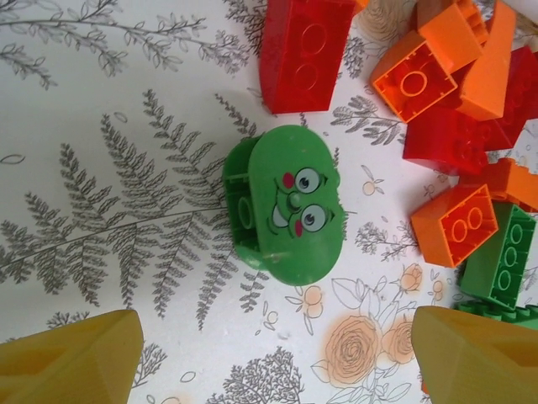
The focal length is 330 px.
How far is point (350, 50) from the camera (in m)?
0.177
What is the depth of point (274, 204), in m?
0.123
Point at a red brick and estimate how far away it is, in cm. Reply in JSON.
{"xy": [304, 50], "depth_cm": 13.9}
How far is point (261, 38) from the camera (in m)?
0.154
